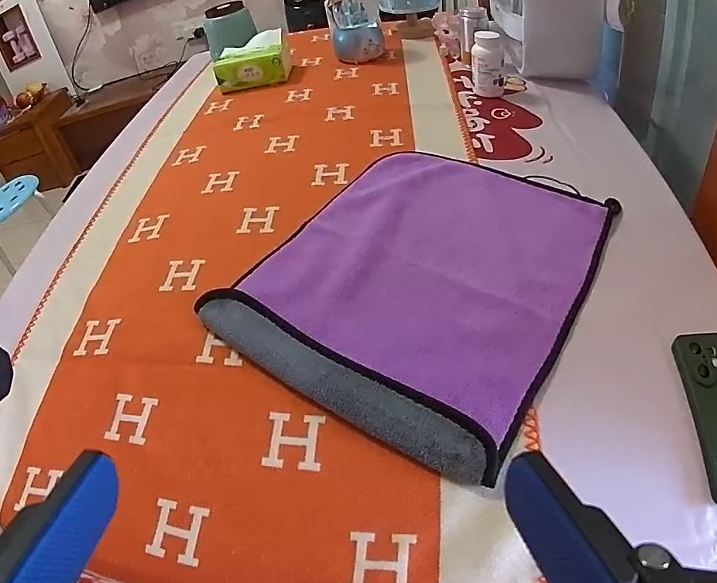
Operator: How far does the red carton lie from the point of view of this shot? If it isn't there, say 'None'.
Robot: None
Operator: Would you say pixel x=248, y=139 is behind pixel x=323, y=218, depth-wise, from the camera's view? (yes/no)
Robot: Yes.
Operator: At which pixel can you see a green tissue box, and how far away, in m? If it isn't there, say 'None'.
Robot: x=252, y=67, 0.794 metres
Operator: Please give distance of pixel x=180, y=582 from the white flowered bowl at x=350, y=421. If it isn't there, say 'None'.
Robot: None
